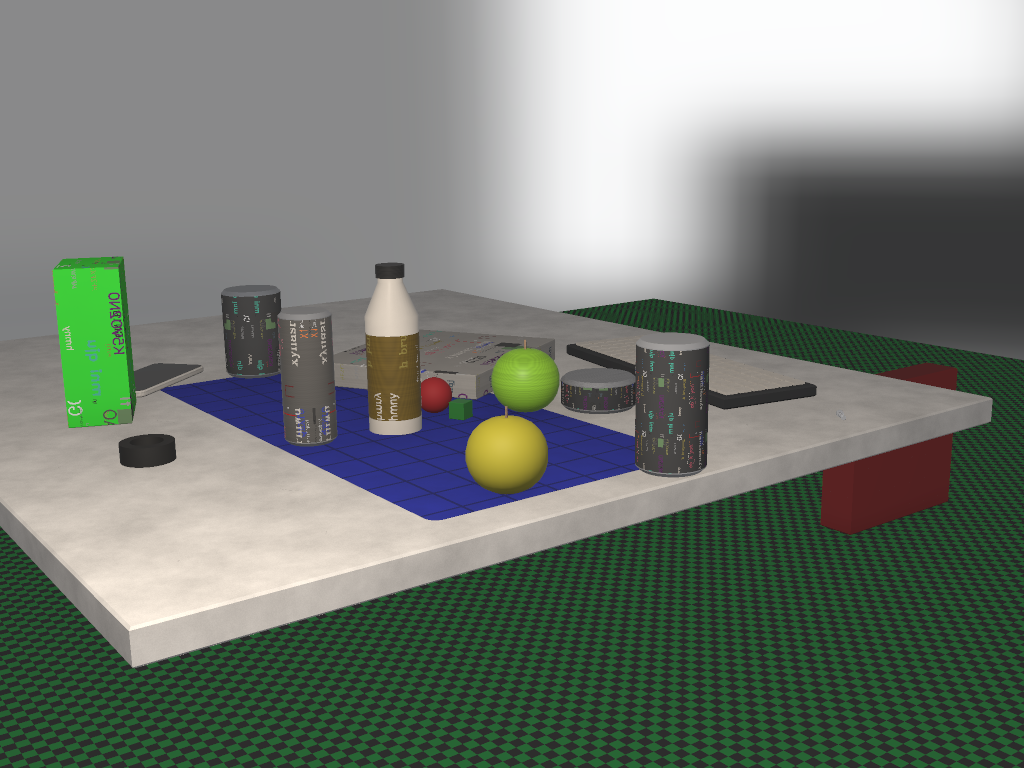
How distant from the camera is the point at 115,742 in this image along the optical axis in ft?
7.379

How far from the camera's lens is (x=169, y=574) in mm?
850

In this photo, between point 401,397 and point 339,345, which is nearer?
point 401,397

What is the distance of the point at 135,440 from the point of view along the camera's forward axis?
1141 mm

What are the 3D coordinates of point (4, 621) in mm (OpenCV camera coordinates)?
(-1214, 568, 2802)

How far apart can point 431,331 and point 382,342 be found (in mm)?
438

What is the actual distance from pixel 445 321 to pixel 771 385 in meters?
0.684

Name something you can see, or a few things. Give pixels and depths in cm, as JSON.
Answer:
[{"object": "cube", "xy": [460, 409], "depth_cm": 126.4}, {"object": "can", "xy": [251, 330], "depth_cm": 146.9}]

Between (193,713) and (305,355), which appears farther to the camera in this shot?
(193,713)

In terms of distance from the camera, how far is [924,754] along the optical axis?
2164 millimetres

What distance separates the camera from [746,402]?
1304 millimetres

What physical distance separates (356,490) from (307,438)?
0.505ft

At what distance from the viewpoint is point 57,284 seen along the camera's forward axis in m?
1.224

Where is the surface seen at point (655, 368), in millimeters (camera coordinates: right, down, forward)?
(127, -14, 1036)

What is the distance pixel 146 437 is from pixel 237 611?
395 mm

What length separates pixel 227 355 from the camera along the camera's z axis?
149.1 cm

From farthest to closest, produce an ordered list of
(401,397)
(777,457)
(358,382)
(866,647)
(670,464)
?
(866,647), (358,382), (401,397), (777,457), (670,464)

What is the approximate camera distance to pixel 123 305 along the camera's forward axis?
50.07 inches
